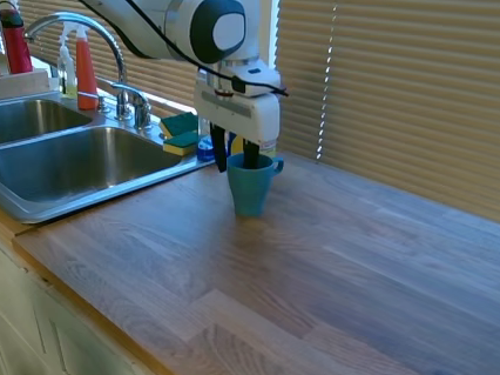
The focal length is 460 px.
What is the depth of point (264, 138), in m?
0.718
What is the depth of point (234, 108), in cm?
75.7
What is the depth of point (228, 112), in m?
0.770
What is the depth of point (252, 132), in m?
0.732
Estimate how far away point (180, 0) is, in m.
0.606
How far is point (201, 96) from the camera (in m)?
0.825
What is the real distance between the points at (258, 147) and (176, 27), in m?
0.241
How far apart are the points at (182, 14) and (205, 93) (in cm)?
21.7
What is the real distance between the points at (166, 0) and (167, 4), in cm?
0.8
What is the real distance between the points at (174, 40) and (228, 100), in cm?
16.5
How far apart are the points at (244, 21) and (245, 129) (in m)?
0.163
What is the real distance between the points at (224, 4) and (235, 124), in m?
0.199
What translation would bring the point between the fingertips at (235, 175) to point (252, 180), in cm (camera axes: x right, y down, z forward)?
3.0, 1.4, -3.7
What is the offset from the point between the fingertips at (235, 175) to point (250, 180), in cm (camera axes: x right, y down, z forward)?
2.5, 1.4, -4.1
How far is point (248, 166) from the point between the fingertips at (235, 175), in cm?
6.8
